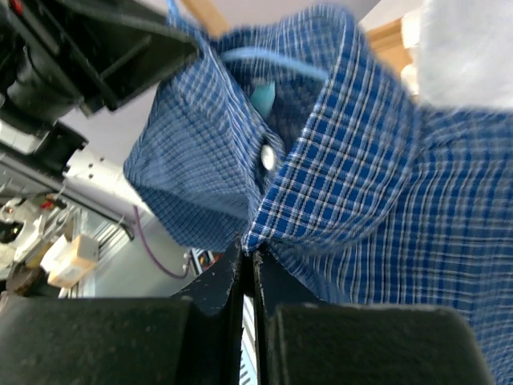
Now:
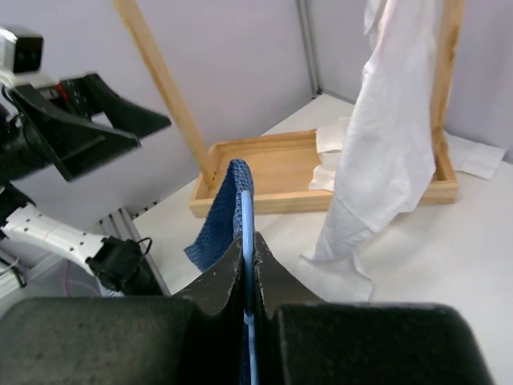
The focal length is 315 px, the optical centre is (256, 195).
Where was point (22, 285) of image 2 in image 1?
[131, 239]
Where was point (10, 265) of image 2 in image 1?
[118, 222]
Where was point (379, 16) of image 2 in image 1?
out of view
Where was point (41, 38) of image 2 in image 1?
out of view
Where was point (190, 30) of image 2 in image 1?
out of view
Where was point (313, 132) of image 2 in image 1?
[397, 23]
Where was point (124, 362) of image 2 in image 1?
on the gripper
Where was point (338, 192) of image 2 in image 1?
[423, 88]
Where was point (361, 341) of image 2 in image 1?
on the gripper
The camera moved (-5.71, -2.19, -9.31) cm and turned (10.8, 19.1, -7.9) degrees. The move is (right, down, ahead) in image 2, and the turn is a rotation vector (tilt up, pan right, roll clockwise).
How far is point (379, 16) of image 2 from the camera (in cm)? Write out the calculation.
In image 1: out of view, so can't triangulate
Estimated depth ~ 40.4 cm
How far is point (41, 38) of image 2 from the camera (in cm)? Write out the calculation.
In image 1: out of view, so can't triangulate
Estimated depth ~ 33.3 cm
